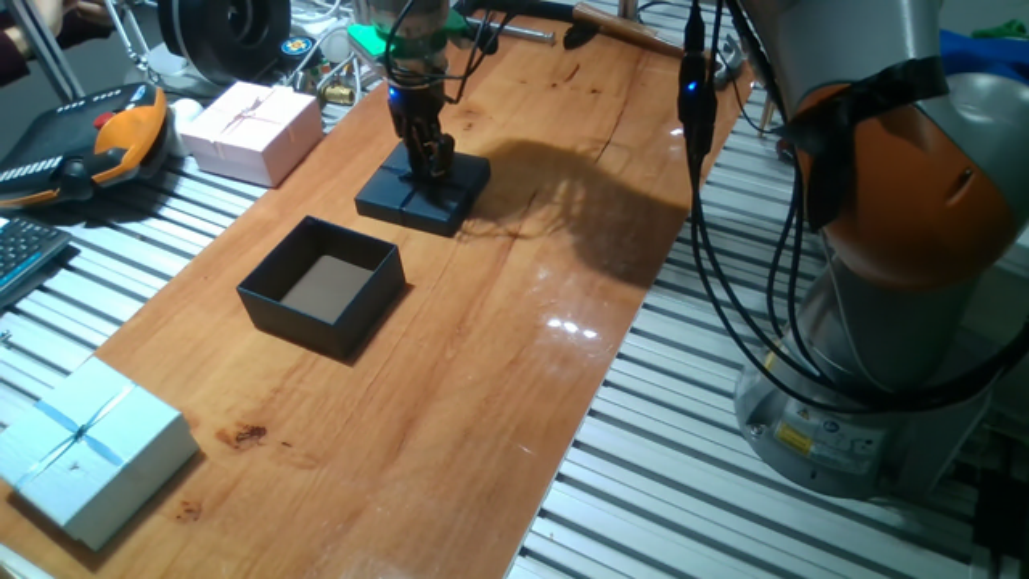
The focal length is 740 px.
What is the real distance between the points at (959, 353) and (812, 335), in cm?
12.2
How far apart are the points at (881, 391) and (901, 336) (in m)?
0.053
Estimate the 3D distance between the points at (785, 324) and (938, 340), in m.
0.132
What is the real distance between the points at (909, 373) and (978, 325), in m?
0.076
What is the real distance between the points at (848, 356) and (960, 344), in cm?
9.5
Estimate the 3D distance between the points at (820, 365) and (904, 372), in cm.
6.9
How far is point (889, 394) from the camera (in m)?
0.665
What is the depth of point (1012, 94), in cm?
53.5
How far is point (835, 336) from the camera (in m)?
0.671
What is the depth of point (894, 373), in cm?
65.4
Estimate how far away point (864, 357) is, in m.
0.658
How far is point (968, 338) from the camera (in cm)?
65.4
